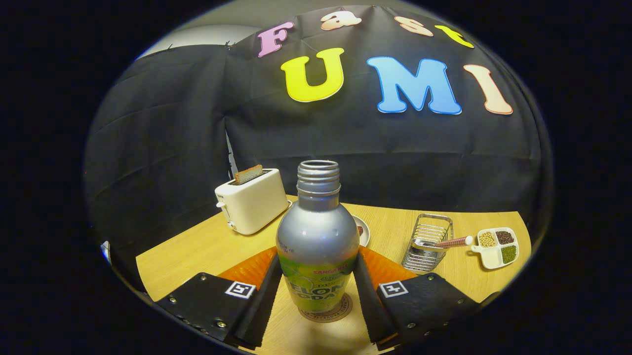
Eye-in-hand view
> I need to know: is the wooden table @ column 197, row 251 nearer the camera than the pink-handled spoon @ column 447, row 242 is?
no
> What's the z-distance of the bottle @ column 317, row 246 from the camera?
around 9.2 centimetres
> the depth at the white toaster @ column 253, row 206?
around 43.6 centimetres
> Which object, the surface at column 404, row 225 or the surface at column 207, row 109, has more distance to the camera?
the surface at column 207, row 109
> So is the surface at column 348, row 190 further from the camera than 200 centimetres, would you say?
no
